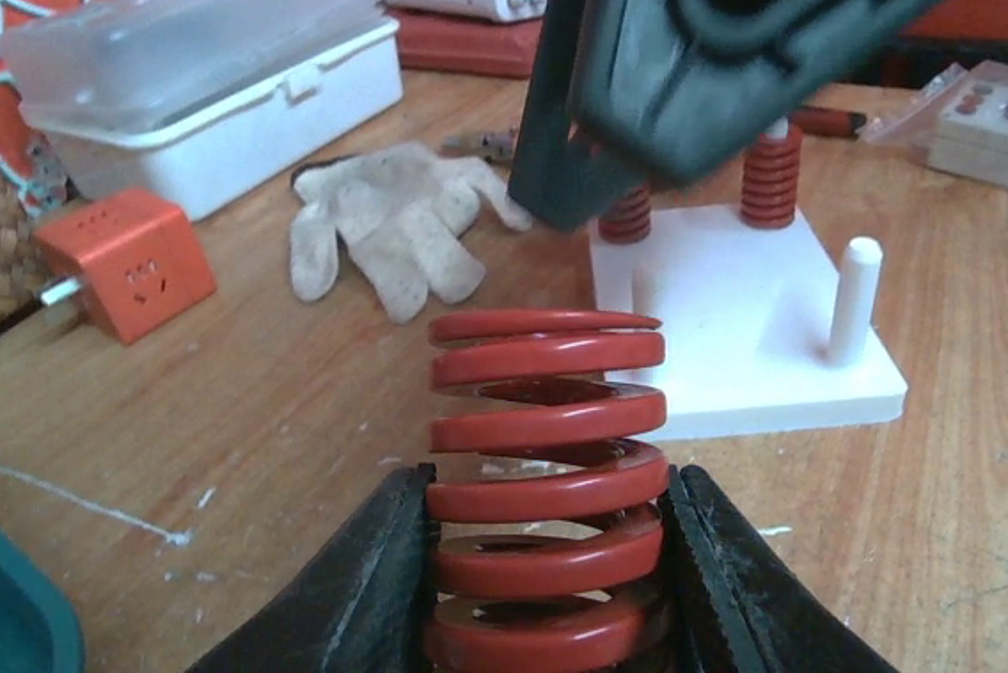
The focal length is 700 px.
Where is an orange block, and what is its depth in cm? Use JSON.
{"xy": [132, 247], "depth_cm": 36.1}
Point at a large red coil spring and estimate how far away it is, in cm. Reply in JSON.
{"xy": [522, 611], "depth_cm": 7.3}
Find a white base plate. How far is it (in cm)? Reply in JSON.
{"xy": [748, 295], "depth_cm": 33.1}
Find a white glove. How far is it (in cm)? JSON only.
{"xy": [400, 203], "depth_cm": 42.8}
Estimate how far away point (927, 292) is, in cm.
34.4
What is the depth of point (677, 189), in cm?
6.9
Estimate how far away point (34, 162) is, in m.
0.542
